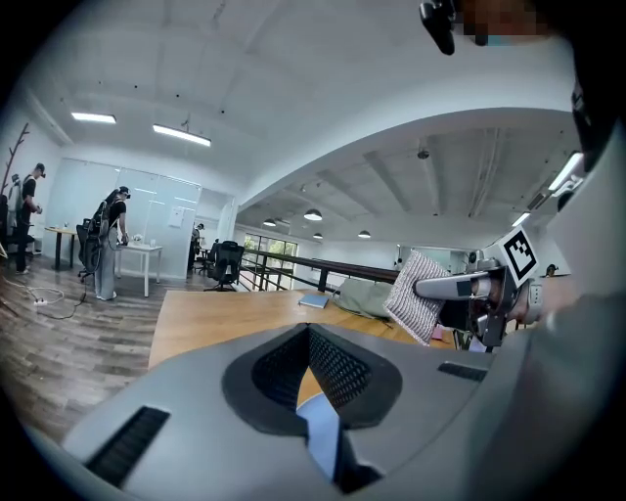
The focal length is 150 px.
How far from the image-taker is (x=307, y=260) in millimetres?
1501

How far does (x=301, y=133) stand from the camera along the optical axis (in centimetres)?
197.3

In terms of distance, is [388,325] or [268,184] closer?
[388,325]

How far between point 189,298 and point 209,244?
17.564ft

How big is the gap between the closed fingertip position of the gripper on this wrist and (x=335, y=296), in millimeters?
828

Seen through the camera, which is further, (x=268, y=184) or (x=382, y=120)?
(x=268, y=184)

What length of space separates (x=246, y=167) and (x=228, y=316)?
4.490 m

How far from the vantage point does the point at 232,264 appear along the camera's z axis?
2.444 metres

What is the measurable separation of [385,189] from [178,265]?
6301 millimetres

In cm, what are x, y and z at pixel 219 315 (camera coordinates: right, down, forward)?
(-34.1, 24.3, 47.5)

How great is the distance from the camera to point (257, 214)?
20.166 ft

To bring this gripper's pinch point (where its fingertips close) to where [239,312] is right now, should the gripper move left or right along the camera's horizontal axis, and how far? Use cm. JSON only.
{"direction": "left", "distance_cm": 30.1}

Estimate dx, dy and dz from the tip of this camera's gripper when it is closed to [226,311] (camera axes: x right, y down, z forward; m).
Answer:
(-0.347, 0.192, 0.412)

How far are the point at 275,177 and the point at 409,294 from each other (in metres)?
2.652

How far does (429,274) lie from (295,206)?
636.2cm

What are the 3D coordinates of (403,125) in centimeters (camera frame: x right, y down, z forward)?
(75.2, -101.7, 86.2)

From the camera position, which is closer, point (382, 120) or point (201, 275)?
point (382, 120)

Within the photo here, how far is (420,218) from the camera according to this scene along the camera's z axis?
5.115 meters

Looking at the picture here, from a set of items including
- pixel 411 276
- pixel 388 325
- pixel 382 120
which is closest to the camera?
pixel 411 276

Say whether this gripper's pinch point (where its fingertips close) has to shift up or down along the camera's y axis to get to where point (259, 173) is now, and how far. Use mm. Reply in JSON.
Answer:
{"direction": "up", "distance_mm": 1825}

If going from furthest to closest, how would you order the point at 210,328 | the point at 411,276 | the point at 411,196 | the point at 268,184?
1. the point at 411,196
2. the point at 268,184
3. the point at 210,328
4. the point at 411,276

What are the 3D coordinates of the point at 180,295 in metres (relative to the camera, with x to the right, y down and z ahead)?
(-0.603, 0.205, 0.536)

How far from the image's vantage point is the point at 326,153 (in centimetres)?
147.2

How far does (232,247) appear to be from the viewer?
2.383m

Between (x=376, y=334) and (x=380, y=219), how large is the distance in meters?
6.605

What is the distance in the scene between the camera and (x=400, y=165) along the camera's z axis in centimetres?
311.2

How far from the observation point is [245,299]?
0.700 meters
